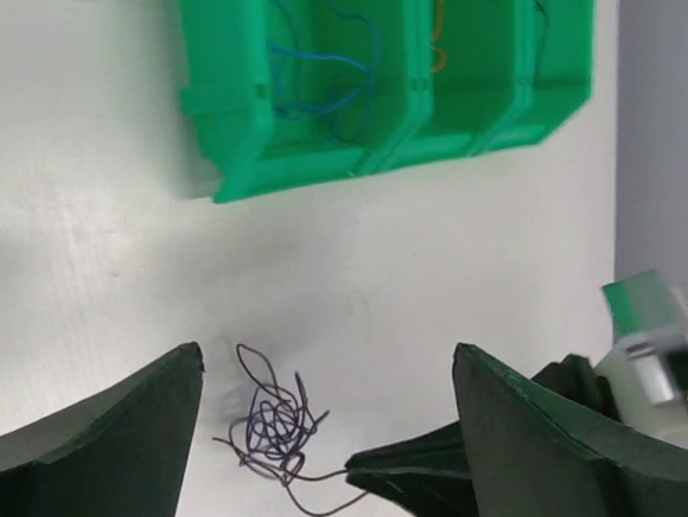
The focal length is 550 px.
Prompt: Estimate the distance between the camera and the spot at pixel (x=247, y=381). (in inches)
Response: Close to 14.2 in.

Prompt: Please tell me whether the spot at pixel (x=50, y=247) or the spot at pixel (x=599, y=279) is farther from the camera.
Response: The spot at pixel (x=599, y=279) is farther.

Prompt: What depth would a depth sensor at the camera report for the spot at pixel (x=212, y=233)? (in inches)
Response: 13.2 in.

